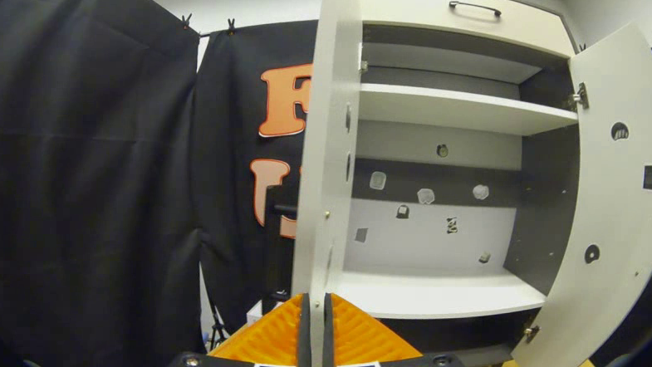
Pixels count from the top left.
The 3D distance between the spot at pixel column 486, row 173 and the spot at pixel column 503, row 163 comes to 2.3 centimetres.
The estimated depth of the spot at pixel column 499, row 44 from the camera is 12.8 centimetres.
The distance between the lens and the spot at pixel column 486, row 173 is 21.7 centimetres.
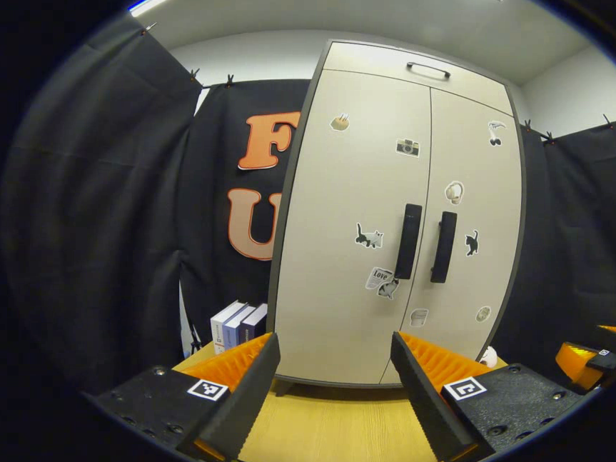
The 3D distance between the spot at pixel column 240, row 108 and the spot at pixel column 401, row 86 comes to 86.6 centimetres.
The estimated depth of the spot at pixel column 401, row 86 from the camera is 38.4 centimetres.
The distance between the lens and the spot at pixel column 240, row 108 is 96.6 centimetres.
